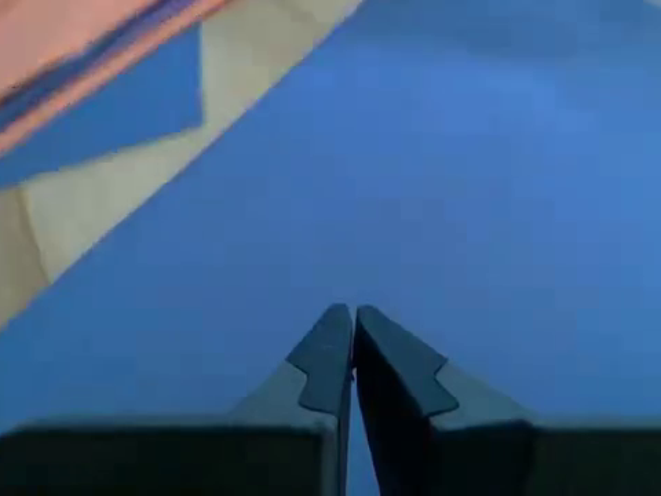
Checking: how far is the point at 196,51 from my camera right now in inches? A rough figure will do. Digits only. 8
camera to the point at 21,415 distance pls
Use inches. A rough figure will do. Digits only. 6
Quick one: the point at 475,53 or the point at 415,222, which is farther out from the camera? point at 475,53
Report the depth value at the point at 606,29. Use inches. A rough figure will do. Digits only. 7
